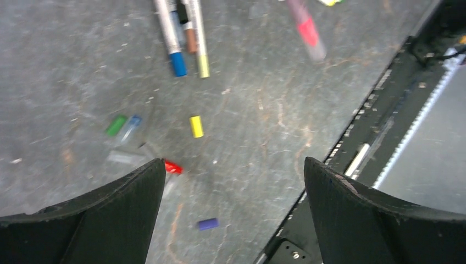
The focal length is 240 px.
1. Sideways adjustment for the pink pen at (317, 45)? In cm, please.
Roughly 13.7 cm to the right for the pink pen at (317, 45).
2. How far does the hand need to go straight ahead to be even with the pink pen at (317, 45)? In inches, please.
10.8 in.
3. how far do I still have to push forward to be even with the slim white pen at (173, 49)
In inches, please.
Approx. 8.2 in.
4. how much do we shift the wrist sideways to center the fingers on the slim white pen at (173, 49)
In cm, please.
Around 8.1 cm to the left.
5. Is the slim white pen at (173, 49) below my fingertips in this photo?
No.
